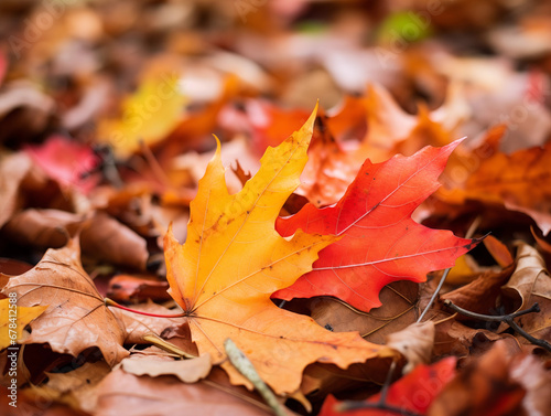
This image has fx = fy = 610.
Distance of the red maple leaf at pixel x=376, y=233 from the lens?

24.9 centimeters

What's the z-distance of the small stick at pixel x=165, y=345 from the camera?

24.6 centimeters

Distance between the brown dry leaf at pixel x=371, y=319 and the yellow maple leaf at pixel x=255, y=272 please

5.2 centimeters

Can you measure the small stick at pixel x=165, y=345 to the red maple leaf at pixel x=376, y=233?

9.7 centimeters

